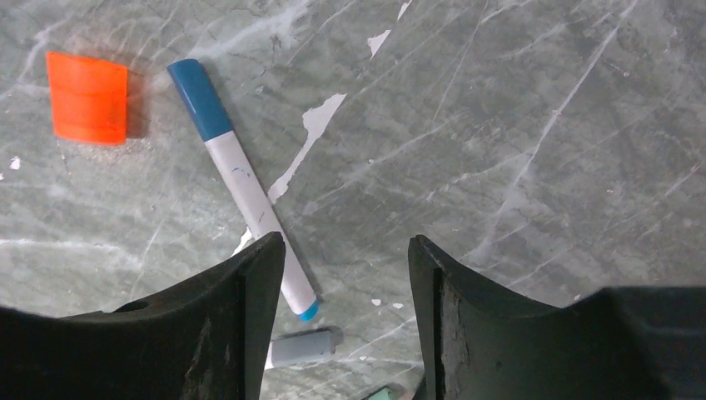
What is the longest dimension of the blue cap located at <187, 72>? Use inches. 1.2 in.
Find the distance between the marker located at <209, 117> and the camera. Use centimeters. 14.0 cm.
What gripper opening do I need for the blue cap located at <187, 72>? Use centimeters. 1.2 cm.
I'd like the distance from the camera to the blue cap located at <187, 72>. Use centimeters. 13.6 cm.
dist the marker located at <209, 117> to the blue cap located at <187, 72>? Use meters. 0.018 m.
